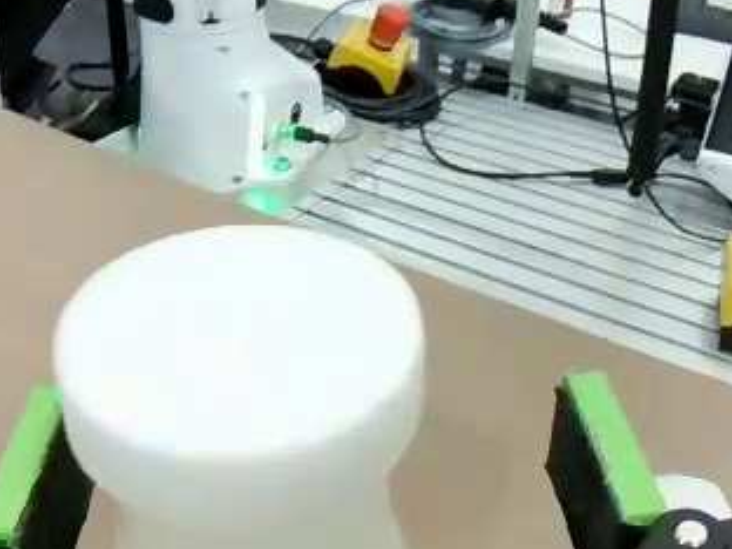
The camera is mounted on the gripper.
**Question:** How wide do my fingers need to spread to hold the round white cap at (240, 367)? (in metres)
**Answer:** I'd estimate 0.048 metres.

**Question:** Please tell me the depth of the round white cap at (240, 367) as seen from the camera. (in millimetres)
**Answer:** Roughly 108 millimetres.

